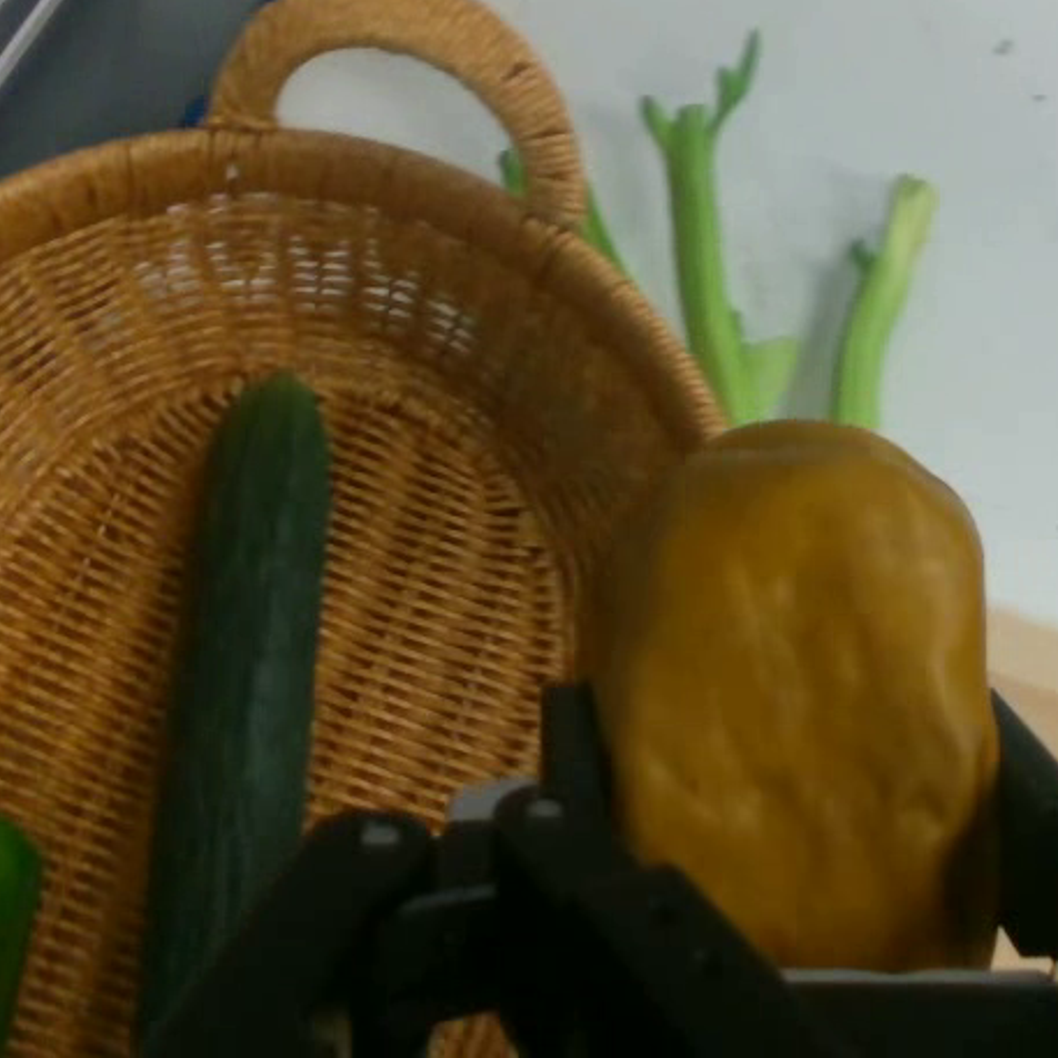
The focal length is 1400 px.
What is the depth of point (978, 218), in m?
0.486
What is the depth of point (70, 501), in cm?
40.8
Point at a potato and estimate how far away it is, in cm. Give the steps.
Pixel: (797, 688)
Edges: (601, 715), (986, 685)
Size in pixels = sqrt((986 - 601)^2 + (715 - 685)^2) = 386 px
Actual size: about 4.2 cm
Depth = focal length * actual size / size in pixels = 1400 * 4.2 / 386 = 15.2 cm
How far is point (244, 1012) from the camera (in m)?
0.106
